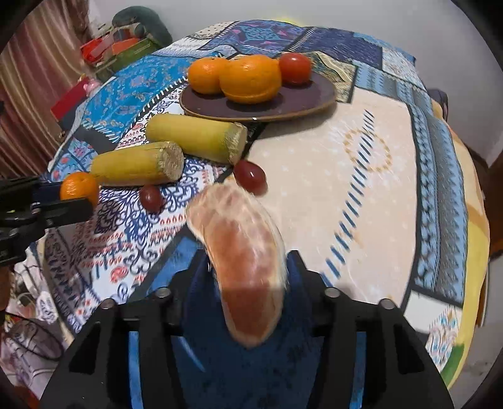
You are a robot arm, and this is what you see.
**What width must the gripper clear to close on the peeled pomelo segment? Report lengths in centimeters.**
4.0 centimetres or so.

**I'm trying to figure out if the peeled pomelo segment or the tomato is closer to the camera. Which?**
The peeled pomelo segment, by the look of it.

